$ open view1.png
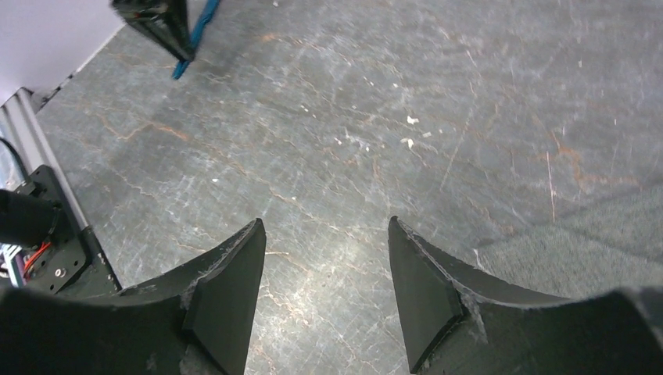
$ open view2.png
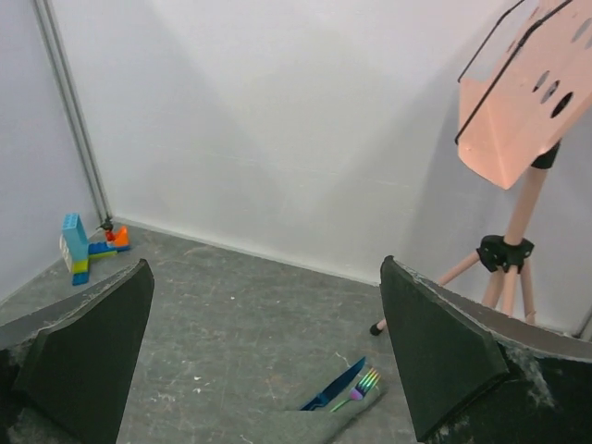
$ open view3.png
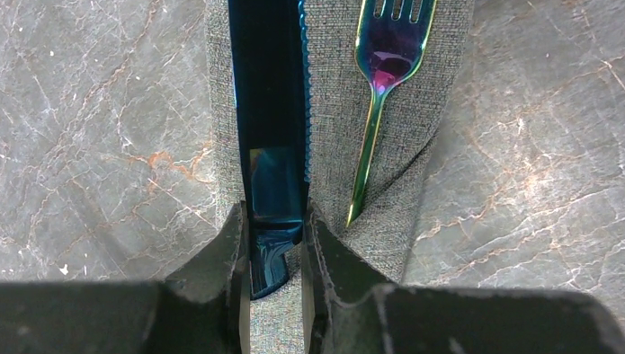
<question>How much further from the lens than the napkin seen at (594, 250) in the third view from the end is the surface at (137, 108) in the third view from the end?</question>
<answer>8.7 inches</answer>
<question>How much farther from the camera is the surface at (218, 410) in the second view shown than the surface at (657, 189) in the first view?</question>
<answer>15.0 inches</answer>
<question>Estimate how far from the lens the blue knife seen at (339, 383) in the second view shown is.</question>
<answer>26.1 inches</answer>
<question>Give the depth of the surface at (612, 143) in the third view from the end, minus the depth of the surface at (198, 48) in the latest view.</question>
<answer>3.6 inches</answer>
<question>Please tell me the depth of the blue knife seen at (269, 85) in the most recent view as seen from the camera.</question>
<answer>4.2 inches</answer>
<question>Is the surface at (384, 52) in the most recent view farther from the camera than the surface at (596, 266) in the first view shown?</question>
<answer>Nope</answer>
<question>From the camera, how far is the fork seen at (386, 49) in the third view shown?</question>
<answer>5.7 inches</answer>
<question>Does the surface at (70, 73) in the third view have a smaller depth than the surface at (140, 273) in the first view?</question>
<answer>Yep</answer>
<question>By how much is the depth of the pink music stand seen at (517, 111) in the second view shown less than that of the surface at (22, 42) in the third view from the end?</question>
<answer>7.8 inches</answer>
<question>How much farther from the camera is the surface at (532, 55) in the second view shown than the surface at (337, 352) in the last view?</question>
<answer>13.8 inches</answer>
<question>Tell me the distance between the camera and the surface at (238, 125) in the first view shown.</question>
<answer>15.9 inches</answer>
